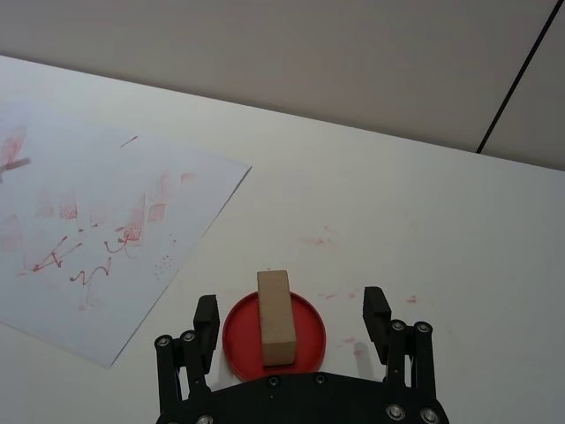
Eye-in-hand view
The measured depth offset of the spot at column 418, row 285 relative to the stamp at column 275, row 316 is 6.3 centimetres.
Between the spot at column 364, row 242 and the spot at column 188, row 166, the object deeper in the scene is the spot at column 188, row 166.
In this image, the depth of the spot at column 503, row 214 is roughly 32.4 centimetres.
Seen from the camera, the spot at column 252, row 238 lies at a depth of 28.7 centimetres.
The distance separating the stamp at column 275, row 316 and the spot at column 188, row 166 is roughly 19.8 centimetres.
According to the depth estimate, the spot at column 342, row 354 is 22.3 centimetres from the camera.
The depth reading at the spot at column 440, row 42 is 32.2 centimetres.
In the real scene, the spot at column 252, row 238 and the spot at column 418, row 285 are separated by 13.4 centimetres, point to point.
